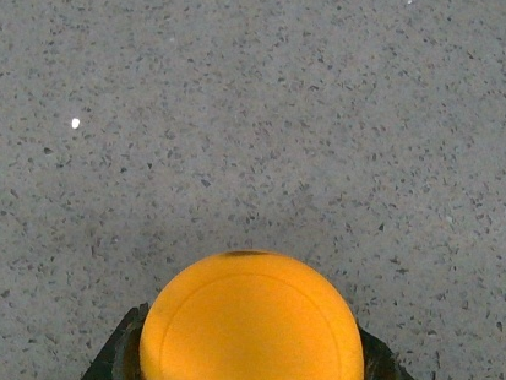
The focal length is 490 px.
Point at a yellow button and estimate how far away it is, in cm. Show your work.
Location: (253, 356)
Edges: (142, 373), (362, 373)
Span in pixels = 362 - 142 = 220 px
Real span ≈ 3.4 cm
Distance = focal length * real span / span in pixels = 490 * 3.4 / 220 = 7.6 cm
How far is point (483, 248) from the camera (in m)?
0.187
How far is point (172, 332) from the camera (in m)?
0.081
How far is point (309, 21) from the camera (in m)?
0.241
